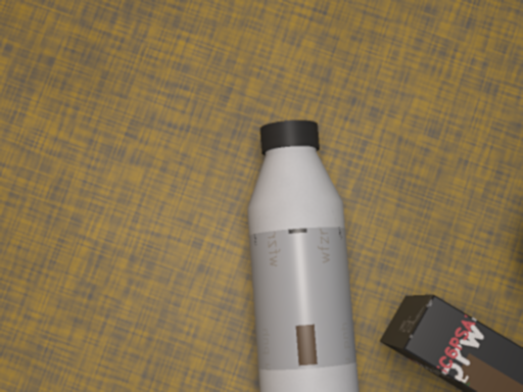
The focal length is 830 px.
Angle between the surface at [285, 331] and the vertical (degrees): 65 degrees
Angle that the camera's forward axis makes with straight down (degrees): 7 degrees
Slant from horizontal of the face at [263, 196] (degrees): 51 degrees
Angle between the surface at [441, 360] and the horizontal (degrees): 0 degrees
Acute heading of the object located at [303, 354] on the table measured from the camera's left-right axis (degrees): 86 degrees
